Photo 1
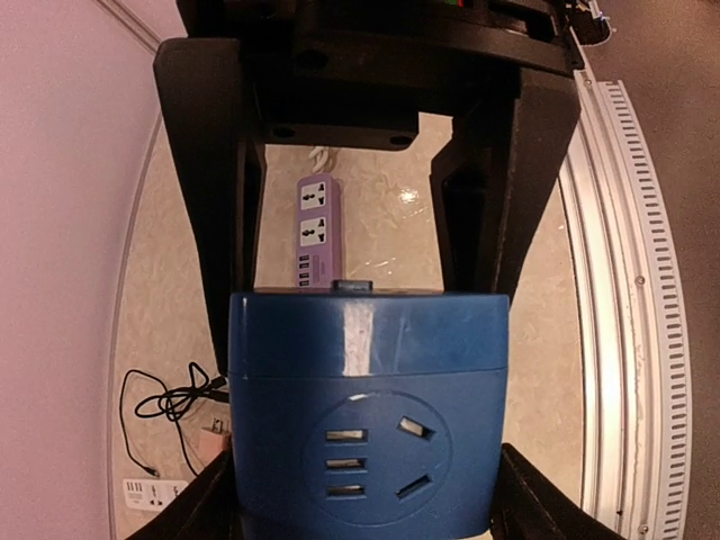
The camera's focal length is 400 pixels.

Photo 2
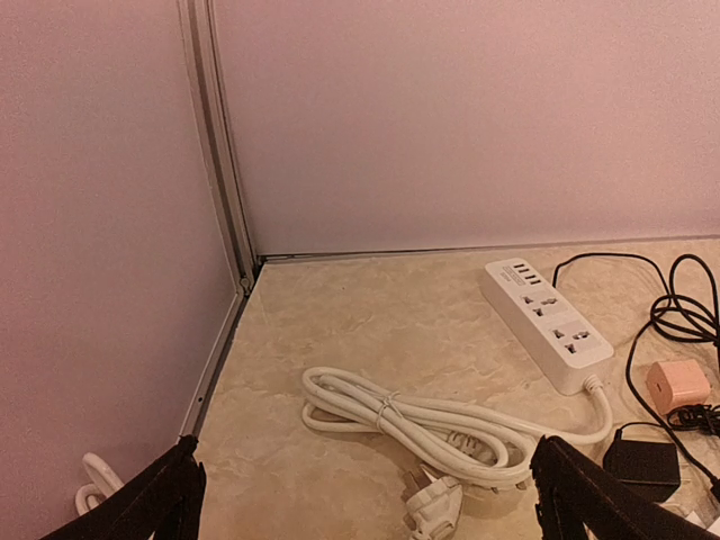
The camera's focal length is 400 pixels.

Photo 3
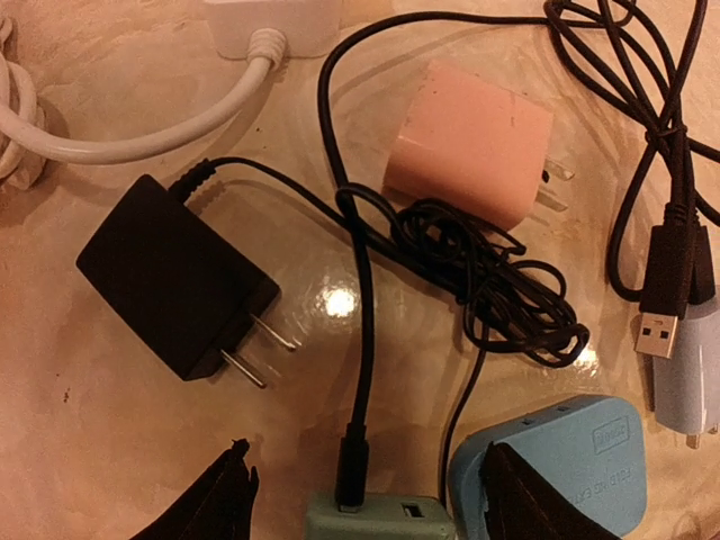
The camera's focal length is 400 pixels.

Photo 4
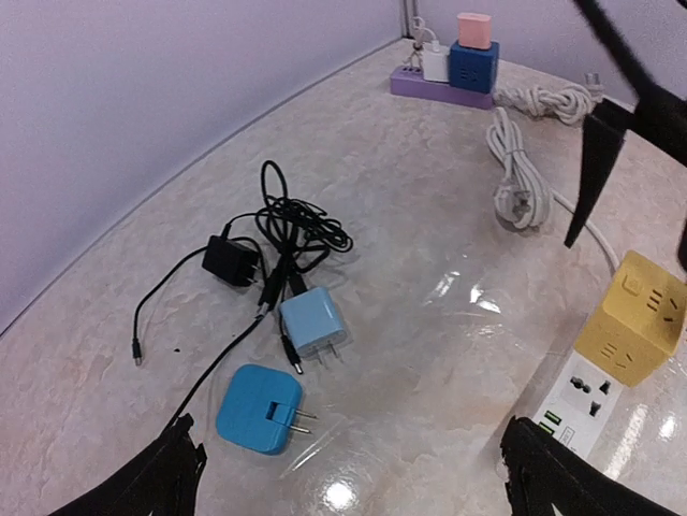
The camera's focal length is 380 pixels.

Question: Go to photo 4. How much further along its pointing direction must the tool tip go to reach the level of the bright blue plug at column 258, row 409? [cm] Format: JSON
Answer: {"result_cm": 12.6}

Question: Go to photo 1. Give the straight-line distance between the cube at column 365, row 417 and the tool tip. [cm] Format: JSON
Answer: {"result_cm": 3.3}

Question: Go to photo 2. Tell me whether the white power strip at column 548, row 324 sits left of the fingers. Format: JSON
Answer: {"result": false}

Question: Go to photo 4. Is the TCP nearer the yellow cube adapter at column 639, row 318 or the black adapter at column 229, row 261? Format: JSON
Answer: {"result": "yellow cube adapter"}

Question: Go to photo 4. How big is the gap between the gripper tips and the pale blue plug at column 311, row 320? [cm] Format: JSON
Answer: {"result_cm": 19.9}

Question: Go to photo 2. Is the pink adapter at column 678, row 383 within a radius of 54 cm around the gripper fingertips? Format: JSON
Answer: {"result": true}

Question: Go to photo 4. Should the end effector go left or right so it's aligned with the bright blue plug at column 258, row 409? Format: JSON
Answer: {"result": "left"}

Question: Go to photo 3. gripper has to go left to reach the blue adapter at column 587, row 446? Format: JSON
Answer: {"result": false}

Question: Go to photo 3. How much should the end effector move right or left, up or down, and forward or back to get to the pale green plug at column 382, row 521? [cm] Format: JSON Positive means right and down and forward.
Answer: {"right_cm": 0.4, "down_cm": 0.8, "forward_cm": -1.2}

